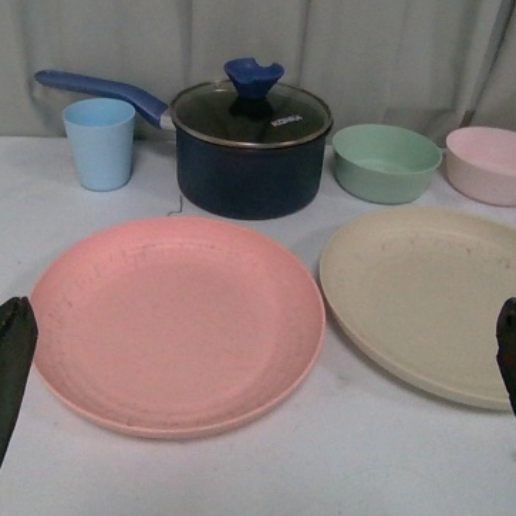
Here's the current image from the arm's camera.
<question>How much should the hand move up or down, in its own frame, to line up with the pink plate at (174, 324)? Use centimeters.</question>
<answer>25.3 cm down</answer>
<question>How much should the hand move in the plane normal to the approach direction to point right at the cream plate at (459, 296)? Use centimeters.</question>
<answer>20.9 cm right; 25.3 cm down</answer>
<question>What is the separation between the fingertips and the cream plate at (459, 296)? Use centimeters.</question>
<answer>43.7 cm</answer>
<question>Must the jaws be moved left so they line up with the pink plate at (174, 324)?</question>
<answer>Yes</answer>
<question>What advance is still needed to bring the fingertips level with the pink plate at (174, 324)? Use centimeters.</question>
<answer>25.6 cm</answer>
